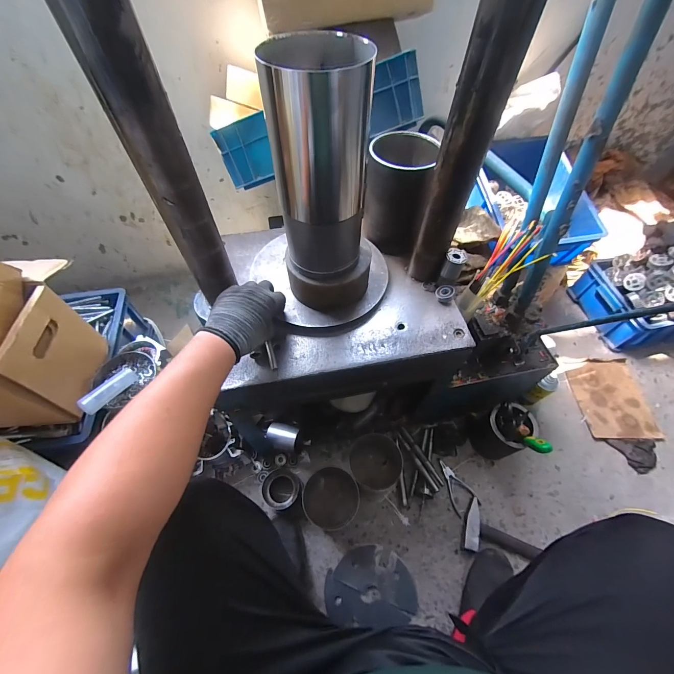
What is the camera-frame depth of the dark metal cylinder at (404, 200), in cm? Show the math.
Opposite edges: (408, 130), (381, 252)
Actual size across the view ~ 24.8 cm
Apparent size = sqrt((408 - 381)**2 + (252 - 130)**2) = 125 px
Focal length ~ 310 px
Distance from the camera = focal length * actual size / apparent size = 310 * 24.8 / 125 = 61.5 cm
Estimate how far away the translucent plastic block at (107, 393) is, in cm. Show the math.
Opposite edges: (81, 410), (134, 371)
Actual size across the view ~ 13.2 cm
Apparent size = sqrt((134 - 81)**2 + (410 - 371)**2) = 66 px
Distance from the camera = focal length * actual size / apparent size = 310 * 13.2 / 66 = 62.0 cm
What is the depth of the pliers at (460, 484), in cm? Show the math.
Opposite edges: (439, 460), (472, 501)
Actual size across the view ~ 13.7 cm
Apparent size = sqrt((472 - 439)**2 + (501 - 460)**2) = 53 px
Distance from the camera = focal length * actual size / apparent size = 310 * 13.7 / 53 = 80.1 cm
